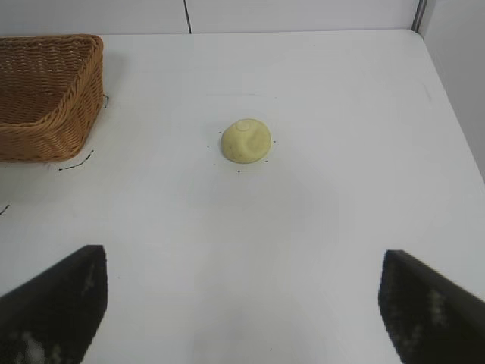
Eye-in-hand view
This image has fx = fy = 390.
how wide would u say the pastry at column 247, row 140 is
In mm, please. 67
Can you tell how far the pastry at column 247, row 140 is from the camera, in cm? 48.1
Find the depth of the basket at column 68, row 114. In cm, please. 46.2
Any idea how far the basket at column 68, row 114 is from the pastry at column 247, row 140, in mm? 214
